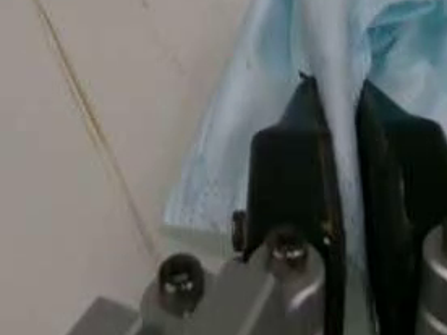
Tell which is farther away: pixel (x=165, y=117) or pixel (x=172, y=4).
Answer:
pixel (x=172, y=4)
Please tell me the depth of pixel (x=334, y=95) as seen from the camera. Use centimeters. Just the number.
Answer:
11.6
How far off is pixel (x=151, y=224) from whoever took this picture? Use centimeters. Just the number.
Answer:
13.2
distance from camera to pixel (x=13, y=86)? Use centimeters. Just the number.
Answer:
16.6
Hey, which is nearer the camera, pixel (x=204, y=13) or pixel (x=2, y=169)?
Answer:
pixel (x=2, y=169)
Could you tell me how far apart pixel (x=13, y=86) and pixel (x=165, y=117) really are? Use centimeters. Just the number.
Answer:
5.1
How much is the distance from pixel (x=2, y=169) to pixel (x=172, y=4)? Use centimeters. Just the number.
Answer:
6.5
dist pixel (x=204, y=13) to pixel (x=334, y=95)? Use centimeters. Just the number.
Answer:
6.8
